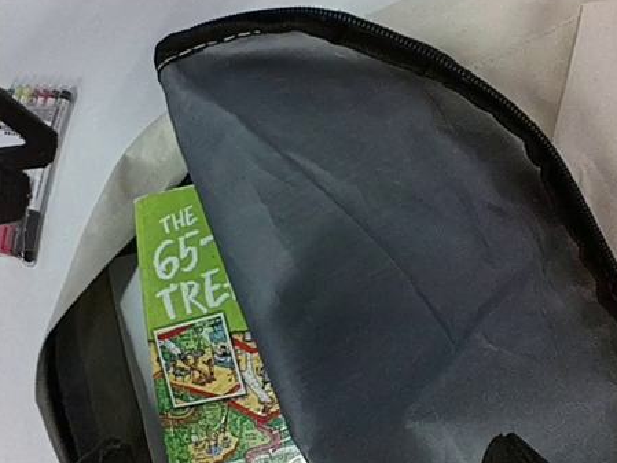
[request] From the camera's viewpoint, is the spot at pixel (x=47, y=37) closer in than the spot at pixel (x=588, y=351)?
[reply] No
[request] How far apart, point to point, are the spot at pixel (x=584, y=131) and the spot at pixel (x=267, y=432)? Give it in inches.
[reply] 7.5
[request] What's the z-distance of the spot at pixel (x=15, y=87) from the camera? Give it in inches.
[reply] 14.5
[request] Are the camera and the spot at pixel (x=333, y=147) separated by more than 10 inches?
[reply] No
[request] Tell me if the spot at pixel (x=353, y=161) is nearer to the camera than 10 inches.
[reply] Yes
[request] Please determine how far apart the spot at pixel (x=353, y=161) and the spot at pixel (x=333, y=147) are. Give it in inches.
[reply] 0.3
